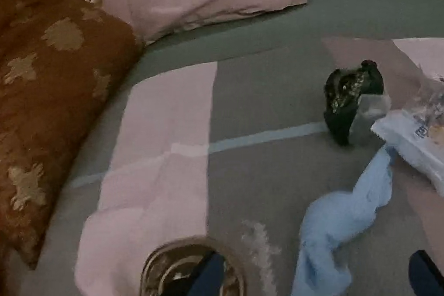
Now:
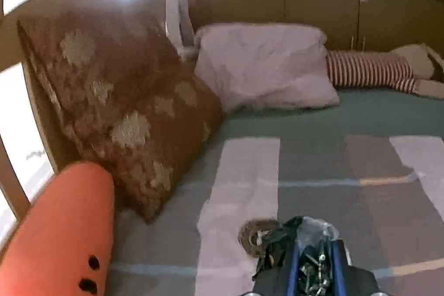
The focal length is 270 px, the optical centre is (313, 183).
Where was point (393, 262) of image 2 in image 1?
out of view
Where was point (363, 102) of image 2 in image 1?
[341, 0]
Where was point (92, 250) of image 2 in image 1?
out of view
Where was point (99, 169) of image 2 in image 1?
out of view
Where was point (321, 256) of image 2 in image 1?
moved
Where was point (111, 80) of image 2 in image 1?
out of view
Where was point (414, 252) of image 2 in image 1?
out of view
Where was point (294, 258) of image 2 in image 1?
on the gripper
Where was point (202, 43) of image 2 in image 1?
out of view
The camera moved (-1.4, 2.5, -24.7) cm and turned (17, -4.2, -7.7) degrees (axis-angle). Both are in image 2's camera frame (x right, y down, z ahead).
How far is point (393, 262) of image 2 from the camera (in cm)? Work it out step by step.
Match in image 1: out of view, so can't triangulate
Estimated depth ~ 34.9 cm
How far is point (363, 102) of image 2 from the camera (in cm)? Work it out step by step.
Match in image 1: (341, 0)
Lens distortion: too large to triangulate
Estimated depth ~ 87.7 cm
